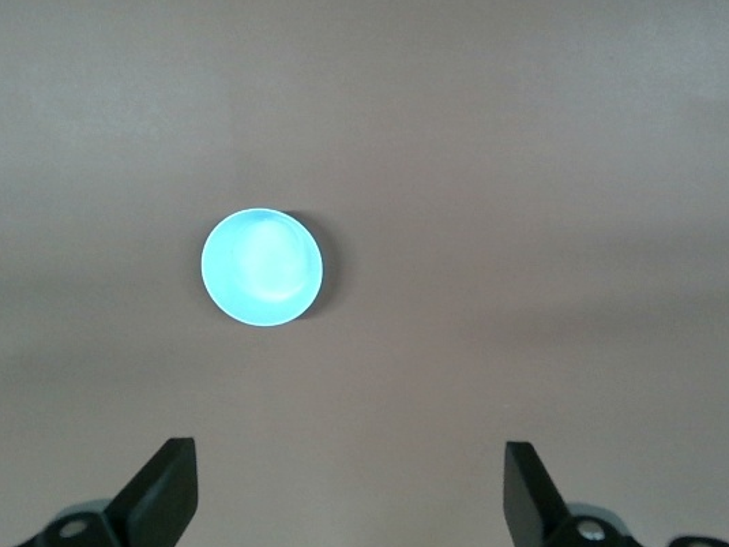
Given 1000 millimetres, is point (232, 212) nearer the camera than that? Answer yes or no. yes
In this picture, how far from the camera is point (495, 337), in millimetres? I'd estimate 566 millimetres.
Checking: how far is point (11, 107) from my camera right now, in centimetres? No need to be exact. The depth is 55 centimetres.
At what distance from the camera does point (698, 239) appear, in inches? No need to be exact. It's roughly 21 inches from the lens.
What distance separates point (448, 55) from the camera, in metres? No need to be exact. Its depth is about 0.51 metres.
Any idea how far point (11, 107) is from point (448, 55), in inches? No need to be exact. Roughly 18 inches in a straight line.
